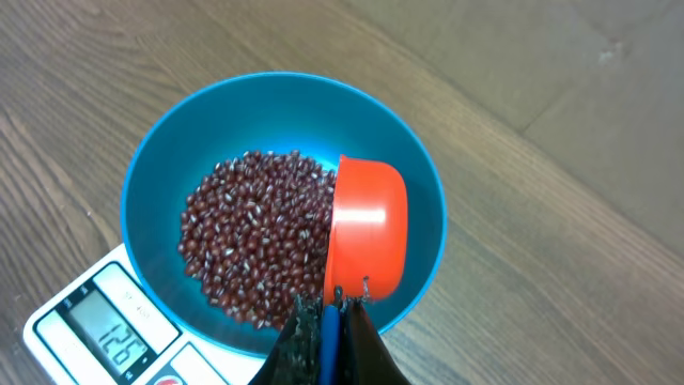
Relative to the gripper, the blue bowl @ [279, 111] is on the left.
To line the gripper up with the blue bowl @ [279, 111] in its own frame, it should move 0.042m left and 0.022m up.
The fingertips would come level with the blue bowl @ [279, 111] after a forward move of 0.168m.
